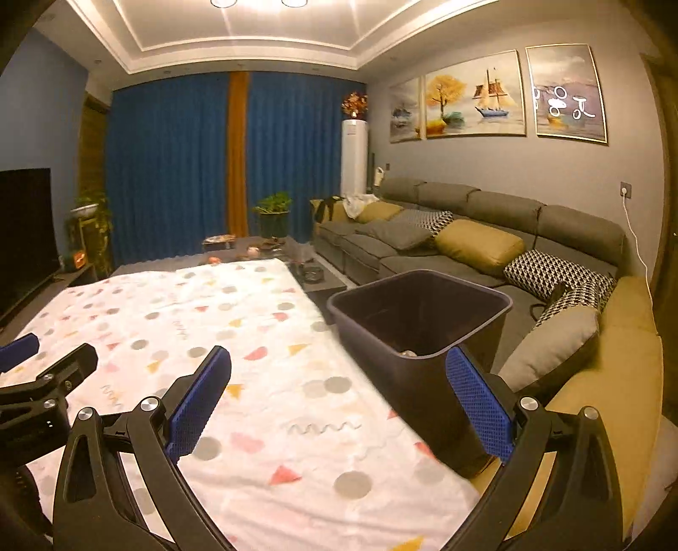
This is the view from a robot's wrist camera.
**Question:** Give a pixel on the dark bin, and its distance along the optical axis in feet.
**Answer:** <406, 381>, 0.9 ft

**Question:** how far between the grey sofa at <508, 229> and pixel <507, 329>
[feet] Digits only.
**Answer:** 3.4

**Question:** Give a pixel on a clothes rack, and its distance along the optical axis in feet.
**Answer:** no clothes rack in this image

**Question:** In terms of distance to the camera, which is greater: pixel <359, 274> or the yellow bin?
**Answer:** not visible

